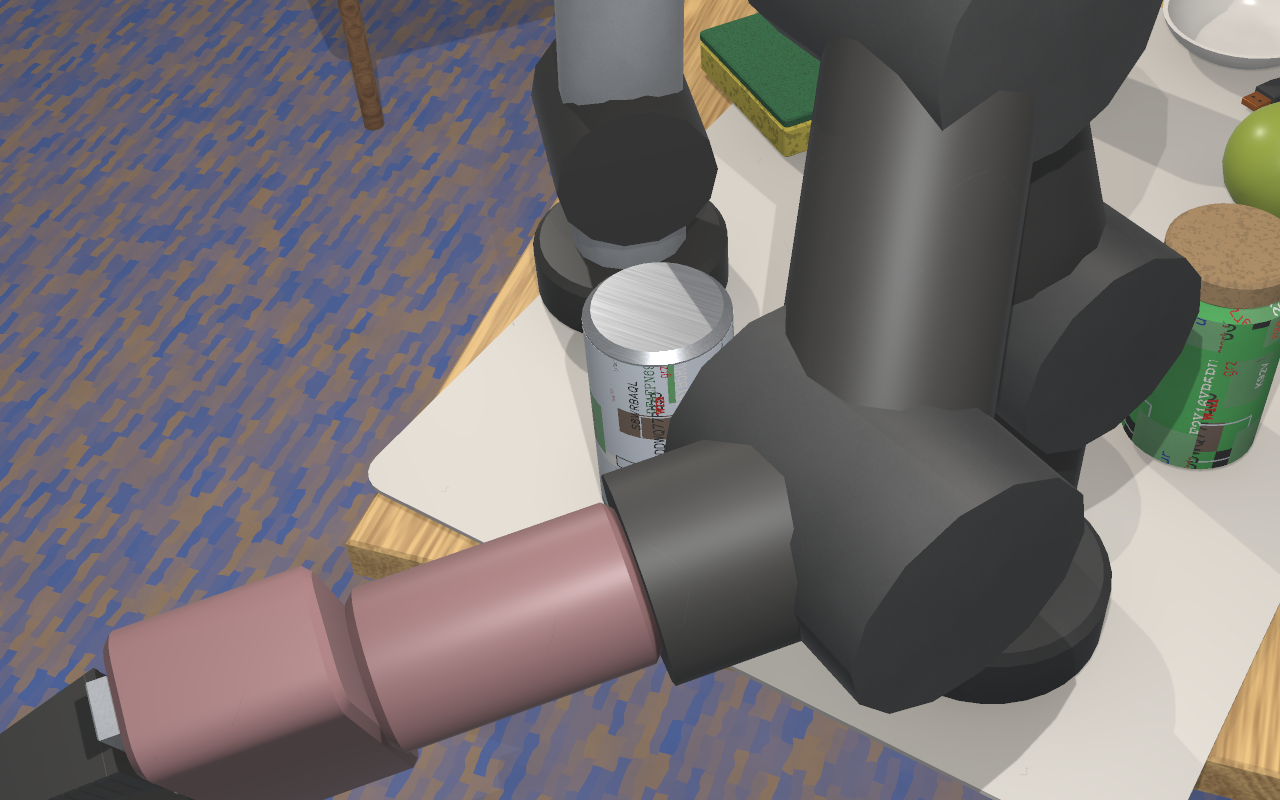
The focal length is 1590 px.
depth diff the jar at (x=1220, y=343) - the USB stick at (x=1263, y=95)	-26 centimetres
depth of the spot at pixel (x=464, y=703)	43 centimetres
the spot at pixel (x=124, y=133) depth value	223 centimetres
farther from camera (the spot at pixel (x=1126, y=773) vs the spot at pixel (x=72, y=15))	the spot at pixel (x=72, y=15)
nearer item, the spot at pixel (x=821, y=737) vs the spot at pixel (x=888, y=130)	the spot at pixel (x=888, y=130)
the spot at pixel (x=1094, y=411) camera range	57 centimetres
